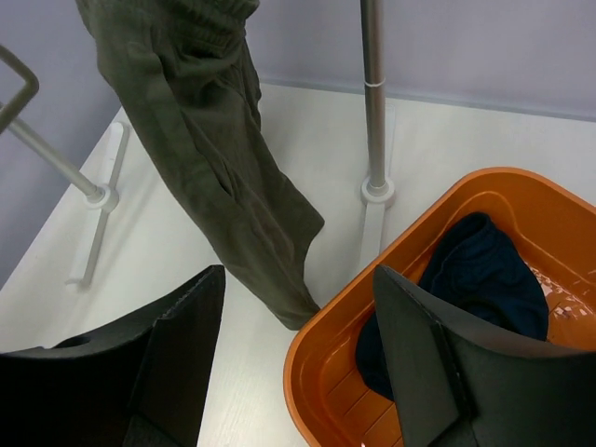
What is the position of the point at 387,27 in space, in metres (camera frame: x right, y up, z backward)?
(0.147, 0.342, -0.618)

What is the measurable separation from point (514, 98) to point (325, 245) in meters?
0.448

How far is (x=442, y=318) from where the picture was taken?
3.55 inches

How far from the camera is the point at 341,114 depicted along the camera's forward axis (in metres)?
0.722

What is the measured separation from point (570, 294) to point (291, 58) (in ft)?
2.082

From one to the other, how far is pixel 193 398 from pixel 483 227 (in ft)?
1.411

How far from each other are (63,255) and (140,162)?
0.750ft

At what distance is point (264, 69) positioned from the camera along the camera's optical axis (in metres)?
0.795

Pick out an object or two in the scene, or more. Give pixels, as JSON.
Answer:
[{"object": "shorts", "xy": [214, 169]}]

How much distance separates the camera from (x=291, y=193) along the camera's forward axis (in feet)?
1.743

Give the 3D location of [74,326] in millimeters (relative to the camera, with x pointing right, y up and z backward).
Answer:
(-381, -166, -606)

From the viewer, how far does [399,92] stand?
0.729 m

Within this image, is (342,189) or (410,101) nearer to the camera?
(342,189)

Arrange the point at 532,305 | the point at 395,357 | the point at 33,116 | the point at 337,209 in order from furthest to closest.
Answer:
the point at 33,116 → the point at 337,209 → the point at 532,305 → the point at 395,357

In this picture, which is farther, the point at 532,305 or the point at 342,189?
the point at 342,189

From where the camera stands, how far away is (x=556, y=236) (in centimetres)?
44.7

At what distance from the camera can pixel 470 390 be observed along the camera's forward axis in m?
0.066

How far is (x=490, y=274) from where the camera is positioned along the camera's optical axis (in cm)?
44.5
